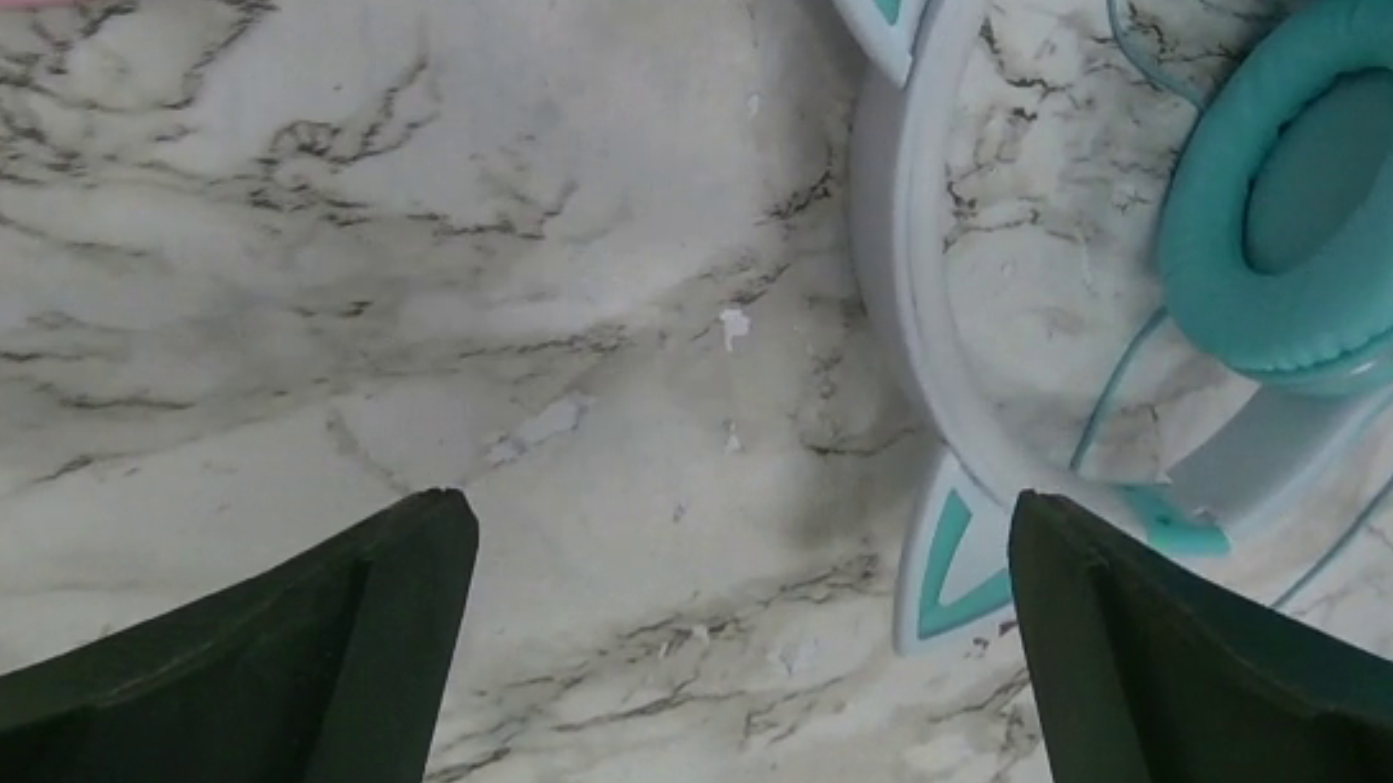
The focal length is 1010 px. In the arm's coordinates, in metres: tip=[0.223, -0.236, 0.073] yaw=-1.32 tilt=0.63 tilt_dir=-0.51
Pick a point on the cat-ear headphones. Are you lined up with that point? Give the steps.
Cat-ear headphones: at (1378, 205)
Going straight down, the gripper lands at: (608, 366)
Gap right in the image ≈ 0.133 m
Gap up in the image ≈ 0.032 m
Image right, in the arm's axes = (cos(yaw), sin(yaw)) = (cos(-1.32), sin(-1.32)) = (0.248, -0.969)
Image up, in the arm's axes = (-sin(yaw), cos(yaw)) = (0.969, 0.248)
Move = gap right × image right + gap up × image up = 0.133 × (0.248, -0.969) + 0.032 × (0.969, 0.248) = (0.064, -0.121) m
Goal = tip + move = (0.223, -0.236) + (0.064, -0.121) = (0.287, -0.357) m
Length of the move = √(0.064² + (-0.121)²) = 0.137 m
Lined up (within 0.02 m)? 0.137 ≥ 0.02, so no
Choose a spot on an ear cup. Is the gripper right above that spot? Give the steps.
Ear cup: at (1384, 144)
Going straight down, the gripper lands at: (608, 366)
Gap right in the image ≈ 0.148 m
Gap up in the image ≈ 0.041 m
Image right, in the arm's axes = (cos(yaw), sin(yaw)) = (cos(-1.32), sin(-1.32)) = (0.248, -0.969)
Image up, in the arm's axes = (-sin(yaw), cos(yaw)) = (0.969, 0.248)
Move = gap right × image right + gap up × image up = 0.148 × (0.248, -0.969) + 0.041 × (0.969, 0.248) = (0.076, -0.133) m
Goal = tip + move = (0.223, -0.236) + (0.076, -0.133) = (0.299, -0.369) m
Length of the move = √(0.076² + (-0.133)²) = 0.153 m
Lined up (within 0.02 m)? 0.153 ≥ 0.02, so no
